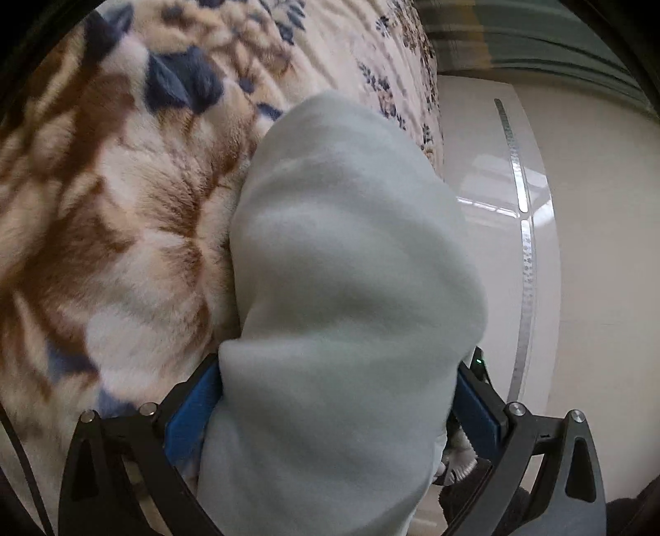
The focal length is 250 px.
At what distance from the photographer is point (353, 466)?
0.07 m

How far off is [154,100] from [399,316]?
0.14m

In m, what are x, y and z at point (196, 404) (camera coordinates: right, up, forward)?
(-0.052, -0.048, 0.079)

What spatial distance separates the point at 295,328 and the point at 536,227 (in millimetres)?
1006

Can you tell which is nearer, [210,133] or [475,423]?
[475,423]

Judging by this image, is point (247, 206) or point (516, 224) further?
point (516, 224)

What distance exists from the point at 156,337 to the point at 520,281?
943 mm

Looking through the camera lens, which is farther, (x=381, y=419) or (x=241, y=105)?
(x=241, y=105)

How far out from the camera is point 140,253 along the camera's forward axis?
82 mm

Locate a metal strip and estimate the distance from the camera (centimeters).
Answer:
(524,256), 69.9 centimeters

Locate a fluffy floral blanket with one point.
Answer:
[103,206]

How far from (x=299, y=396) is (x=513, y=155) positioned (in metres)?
1.18

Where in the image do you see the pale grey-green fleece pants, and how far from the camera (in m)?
[342, 289], 0.080 m

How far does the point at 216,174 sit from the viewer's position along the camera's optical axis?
0.370 feet

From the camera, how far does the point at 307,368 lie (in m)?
0.08

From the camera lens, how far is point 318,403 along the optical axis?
0.242 ft

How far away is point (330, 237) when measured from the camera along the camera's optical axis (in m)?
0.08

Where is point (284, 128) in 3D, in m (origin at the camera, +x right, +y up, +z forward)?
(-0.023, 0.077, 0.111)

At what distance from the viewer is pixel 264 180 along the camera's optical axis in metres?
0.10

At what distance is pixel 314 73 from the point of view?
167mm
